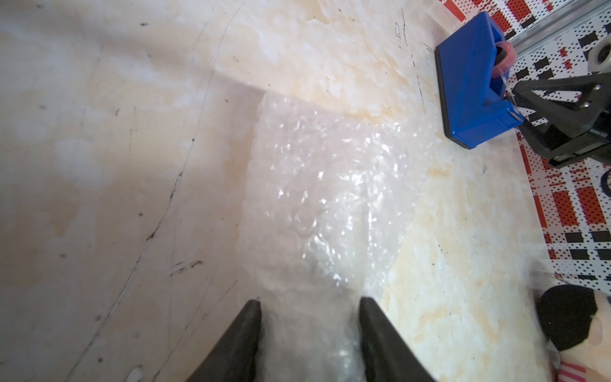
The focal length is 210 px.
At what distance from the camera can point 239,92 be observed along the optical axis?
14.6 cm

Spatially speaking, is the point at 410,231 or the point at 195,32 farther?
the point at 410,231

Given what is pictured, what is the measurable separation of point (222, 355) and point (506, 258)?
39.6 centimetres

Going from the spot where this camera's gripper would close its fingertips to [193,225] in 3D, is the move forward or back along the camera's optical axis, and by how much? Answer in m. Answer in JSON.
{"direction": "forward", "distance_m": 0.021}

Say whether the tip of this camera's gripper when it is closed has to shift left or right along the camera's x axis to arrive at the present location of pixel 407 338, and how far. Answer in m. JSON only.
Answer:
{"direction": "right", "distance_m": 0.083}

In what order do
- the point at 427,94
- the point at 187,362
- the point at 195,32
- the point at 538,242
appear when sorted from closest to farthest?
the point at 187,362 → the point at 195,32 → the point at 427,94 → the point at 538,242

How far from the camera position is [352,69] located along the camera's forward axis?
0.22m

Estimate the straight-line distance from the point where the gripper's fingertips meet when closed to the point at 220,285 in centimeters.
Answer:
5.2

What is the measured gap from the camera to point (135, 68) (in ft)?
0.39

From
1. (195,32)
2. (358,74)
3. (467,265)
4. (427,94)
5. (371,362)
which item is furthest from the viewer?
(427,94)

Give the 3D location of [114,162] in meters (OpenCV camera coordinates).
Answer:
(-0.095, -0.012, 0.105)

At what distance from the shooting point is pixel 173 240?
11.0 centimetres

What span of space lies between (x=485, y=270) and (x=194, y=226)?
0.33 m

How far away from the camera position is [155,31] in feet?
0.42

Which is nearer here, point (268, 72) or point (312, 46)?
point (268, 72)

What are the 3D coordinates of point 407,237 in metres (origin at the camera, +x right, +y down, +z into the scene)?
(0.095, 0.043, 0.205)

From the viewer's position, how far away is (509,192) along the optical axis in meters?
0.37

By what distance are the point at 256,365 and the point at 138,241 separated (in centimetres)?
7.7

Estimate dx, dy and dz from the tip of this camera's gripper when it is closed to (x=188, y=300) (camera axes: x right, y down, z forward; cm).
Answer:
(-6.1, 0.2, 1.3)

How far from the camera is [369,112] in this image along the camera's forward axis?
0.706 feet

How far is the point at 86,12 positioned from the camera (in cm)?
11.2

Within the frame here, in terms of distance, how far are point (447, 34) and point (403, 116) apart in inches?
10.33

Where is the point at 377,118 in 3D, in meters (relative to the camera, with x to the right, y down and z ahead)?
(0.070, -0.067, 0.219)

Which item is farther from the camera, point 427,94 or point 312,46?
point 427,94

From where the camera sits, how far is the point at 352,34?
0.23m

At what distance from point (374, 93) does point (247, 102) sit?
14.1 cm
